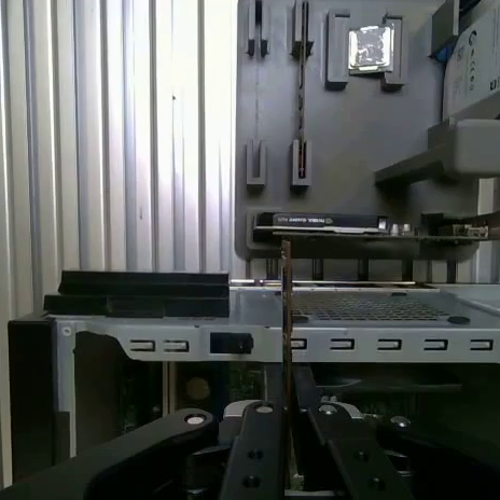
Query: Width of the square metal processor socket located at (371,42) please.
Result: 3.3cm
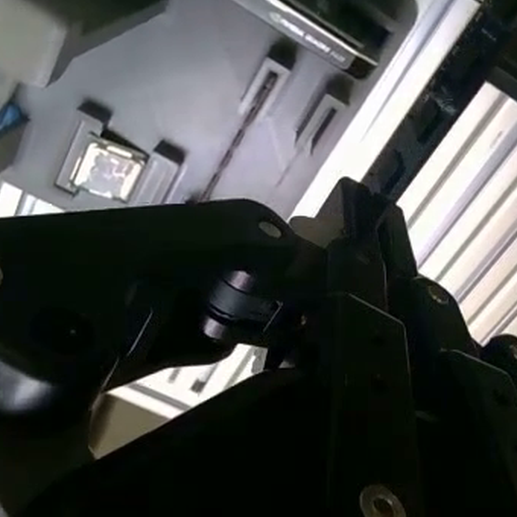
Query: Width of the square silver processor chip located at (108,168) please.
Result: 3.3cm
